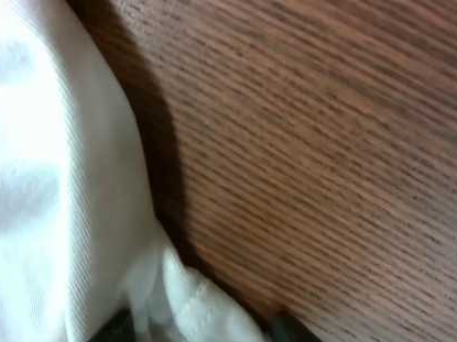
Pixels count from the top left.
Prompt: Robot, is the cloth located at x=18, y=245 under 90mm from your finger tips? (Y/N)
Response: Y.

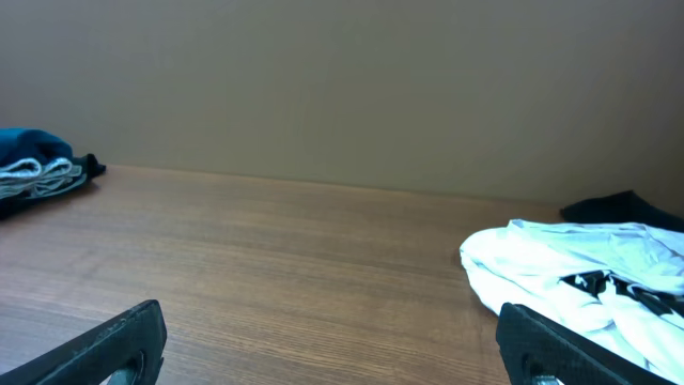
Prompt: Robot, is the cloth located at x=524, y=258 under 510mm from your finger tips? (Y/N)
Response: Y.

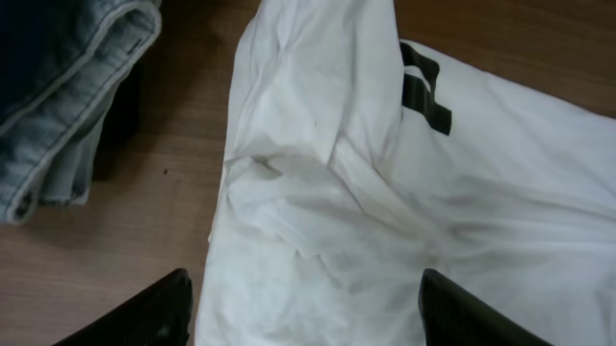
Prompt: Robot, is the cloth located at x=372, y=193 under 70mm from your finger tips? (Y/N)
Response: N.

